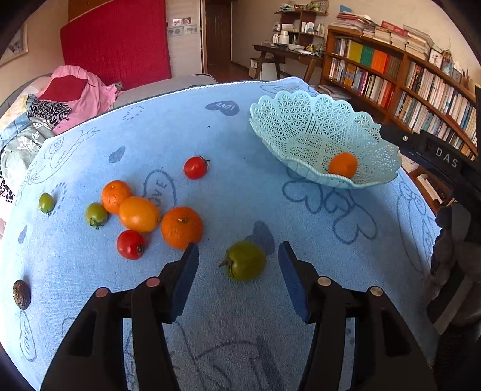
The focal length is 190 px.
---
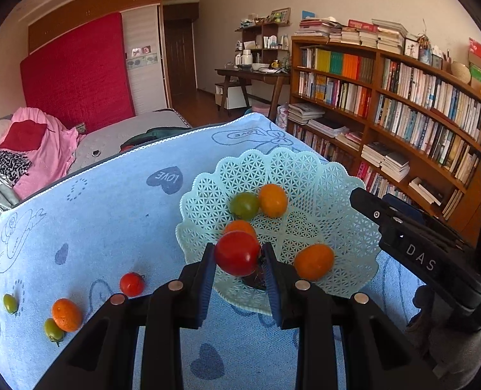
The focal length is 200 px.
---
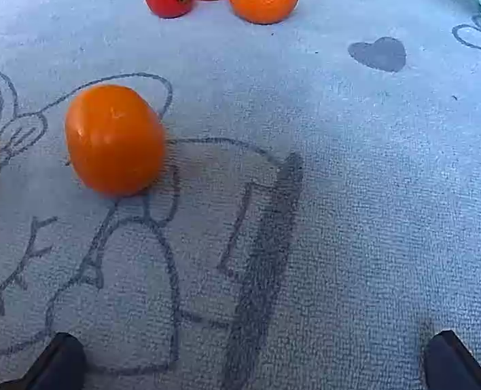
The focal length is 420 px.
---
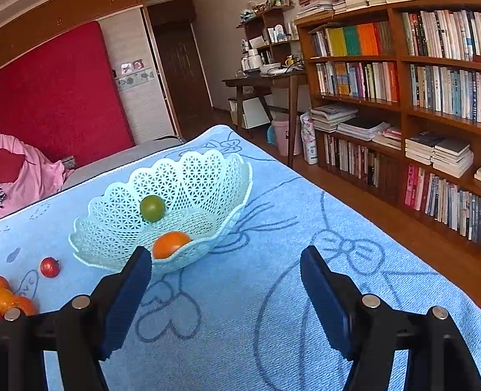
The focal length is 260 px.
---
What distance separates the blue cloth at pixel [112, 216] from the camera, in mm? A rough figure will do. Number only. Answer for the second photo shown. 250
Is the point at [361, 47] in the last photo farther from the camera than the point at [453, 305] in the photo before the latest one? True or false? true
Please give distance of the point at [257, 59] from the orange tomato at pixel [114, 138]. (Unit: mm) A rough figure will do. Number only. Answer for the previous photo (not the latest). 99
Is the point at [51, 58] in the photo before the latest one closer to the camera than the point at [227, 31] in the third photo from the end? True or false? true
